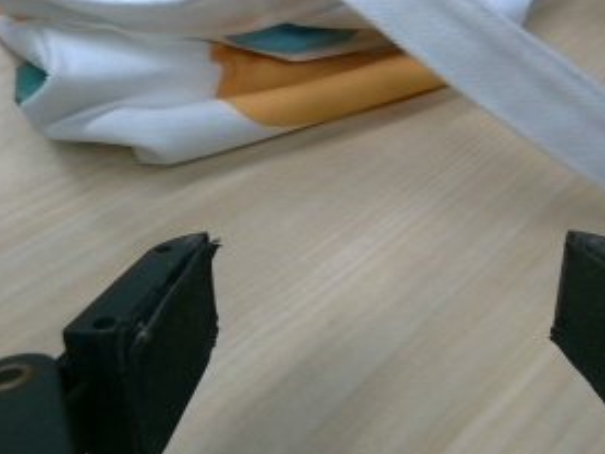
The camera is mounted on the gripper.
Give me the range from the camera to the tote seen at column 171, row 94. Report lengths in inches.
7.0
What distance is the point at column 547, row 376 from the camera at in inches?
5.5
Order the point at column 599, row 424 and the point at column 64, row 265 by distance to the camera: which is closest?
point at column 599, row 424
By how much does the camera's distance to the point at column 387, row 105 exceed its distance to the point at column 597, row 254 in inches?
4.8
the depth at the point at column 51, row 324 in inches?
5.7
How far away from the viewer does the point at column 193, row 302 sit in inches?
3.4
